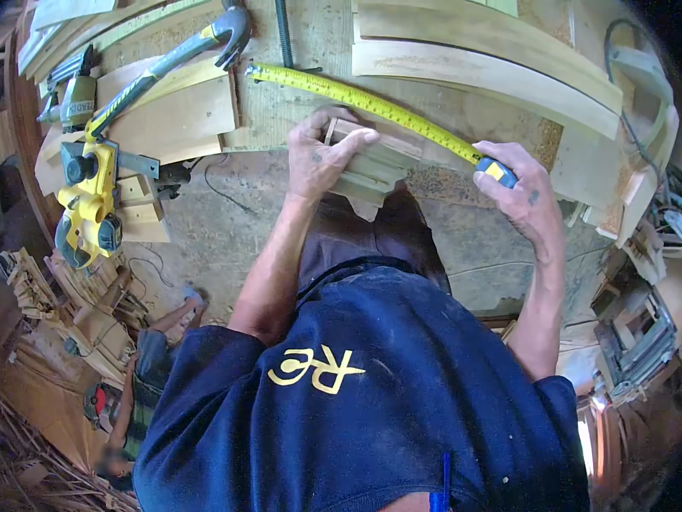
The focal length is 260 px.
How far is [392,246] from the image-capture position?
22.65 inches

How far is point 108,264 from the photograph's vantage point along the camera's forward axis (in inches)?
58.58

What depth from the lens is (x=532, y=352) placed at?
0.830ft

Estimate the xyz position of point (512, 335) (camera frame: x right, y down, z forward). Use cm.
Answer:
(24.8, 10.9, 30.7)

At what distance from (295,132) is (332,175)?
0.071m

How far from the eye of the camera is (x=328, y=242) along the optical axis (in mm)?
526

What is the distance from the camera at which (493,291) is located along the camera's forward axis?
154.1cm

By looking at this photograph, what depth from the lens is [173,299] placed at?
1791 mm

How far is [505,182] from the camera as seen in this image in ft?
0.850

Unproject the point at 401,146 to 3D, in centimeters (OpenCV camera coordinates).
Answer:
(7.8, -13.8, 30.7)

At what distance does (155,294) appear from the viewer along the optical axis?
179.8cm

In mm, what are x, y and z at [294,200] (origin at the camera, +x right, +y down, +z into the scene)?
(-59, -73, 333)

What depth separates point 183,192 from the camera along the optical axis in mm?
1258
